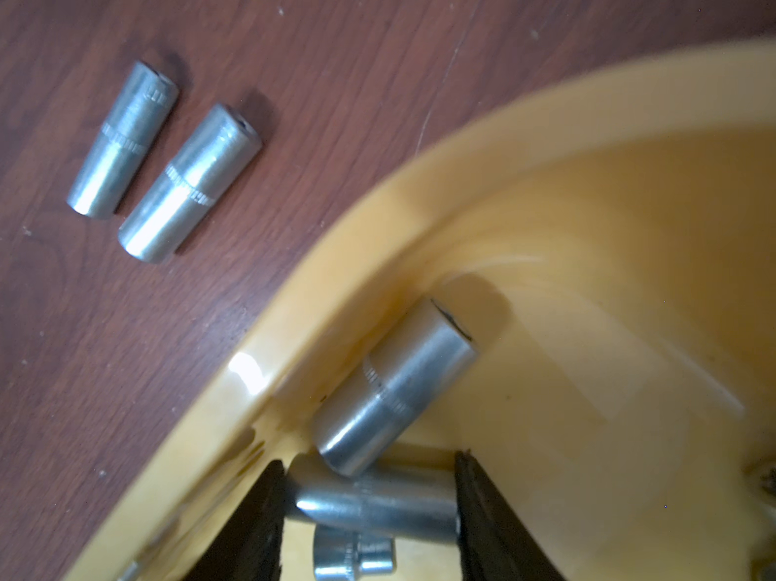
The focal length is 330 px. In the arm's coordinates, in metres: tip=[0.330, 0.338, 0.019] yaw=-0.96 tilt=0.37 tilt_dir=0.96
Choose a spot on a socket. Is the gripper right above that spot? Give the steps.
Socket: pixel (379, 503)
Spot straight below the gripper: (380, 481)
Error right in the image ≈ 0.001 m
Error up in the image ≈ -0.001 m
Image right, in the arm's axes = (cos(yaw), sin(yaw)) = (cos(-0.96), sin(-0.96)) = (0.574, -0.819)
Image up, in the arm's axes = (-sin(yaw), cos(yaw)) = (0.819, 0.574)
Move = error right · image right + error up · image up = 0.001 · (0.574, -0.819) + (-0.001) · (0.819, 0.574) = (0.000, -0.001) m
Target = tip + move = (0.330, 0.338) + (0.000, -0.001) = (0.330, 0.337) m
Distance to move = √(0.000² + (-0.001)²) = 0.001 m
Lined up (within 0.02 m)? 0.001 < 0.02, so yes
